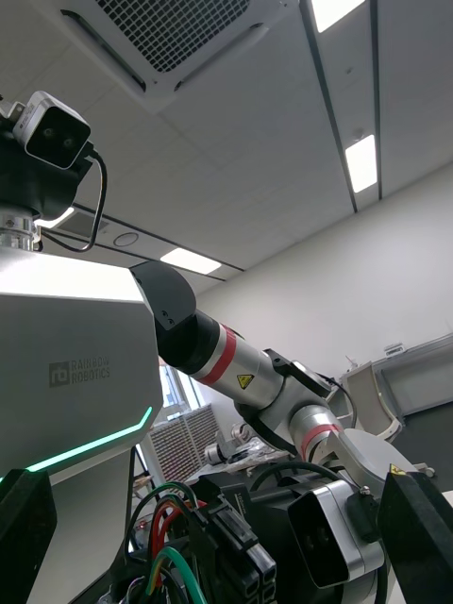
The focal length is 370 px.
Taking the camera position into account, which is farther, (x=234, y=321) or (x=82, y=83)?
(x=234, y=321)

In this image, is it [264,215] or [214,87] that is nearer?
[214,87]

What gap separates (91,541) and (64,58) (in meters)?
2.28

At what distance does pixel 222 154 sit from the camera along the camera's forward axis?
3020 mm

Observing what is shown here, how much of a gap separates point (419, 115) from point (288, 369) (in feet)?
12.13

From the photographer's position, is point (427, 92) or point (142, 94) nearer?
point (142, 94)

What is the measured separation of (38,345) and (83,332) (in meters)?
0.04

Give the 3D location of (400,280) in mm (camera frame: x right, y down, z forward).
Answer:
(2222, -276, 4577)

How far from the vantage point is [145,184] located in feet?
10.15

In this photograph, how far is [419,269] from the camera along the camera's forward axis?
447.0 cm

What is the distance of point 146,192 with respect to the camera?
3208 mm

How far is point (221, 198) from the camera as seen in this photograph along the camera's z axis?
144.01 inches

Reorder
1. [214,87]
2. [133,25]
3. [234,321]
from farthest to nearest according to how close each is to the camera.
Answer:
1. [234,321]
2. [214,87]
3. [133,25]

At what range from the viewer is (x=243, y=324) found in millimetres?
5747

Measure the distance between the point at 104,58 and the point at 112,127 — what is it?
1.753 ft

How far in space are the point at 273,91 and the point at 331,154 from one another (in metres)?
1.19

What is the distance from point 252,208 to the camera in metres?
4.03

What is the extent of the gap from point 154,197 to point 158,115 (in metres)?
0.94

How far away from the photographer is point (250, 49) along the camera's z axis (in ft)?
7.12

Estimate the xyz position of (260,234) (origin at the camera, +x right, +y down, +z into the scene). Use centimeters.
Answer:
(49.2, -87.1, 472.1)

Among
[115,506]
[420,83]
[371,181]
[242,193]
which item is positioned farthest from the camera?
[371,181]

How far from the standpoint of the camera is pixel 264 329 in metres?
5.54

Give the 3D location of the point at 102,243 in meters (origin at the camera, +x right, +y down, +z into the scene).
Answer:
(-1.211, -0.603, 3.777)
